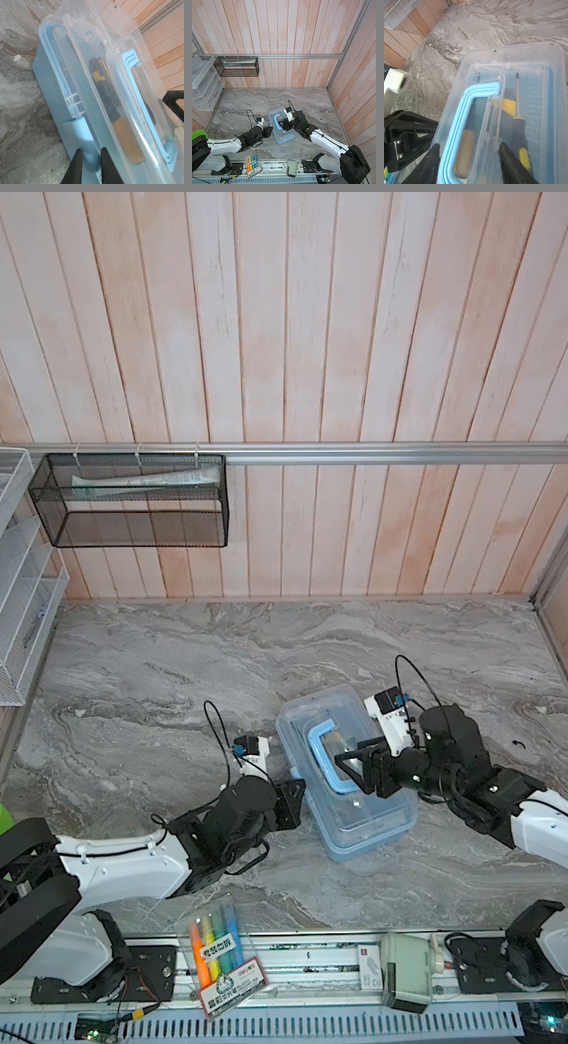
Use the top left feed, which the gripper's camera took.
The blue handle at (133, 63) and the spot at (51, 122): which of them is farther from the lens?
The spot at (51, 122).

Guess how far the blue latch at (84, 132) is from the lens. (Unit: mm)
Roughly 97 mm.

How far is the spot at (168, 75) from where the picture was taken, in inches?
Roughly 23.5 in.

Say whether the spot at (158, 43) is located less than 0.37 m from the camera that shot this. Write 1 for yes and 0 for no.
0

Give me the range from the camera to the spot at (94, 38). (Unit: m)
Roughly 0.095 m.

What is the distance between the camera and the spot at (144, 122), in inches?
Roughly 3.3 in.

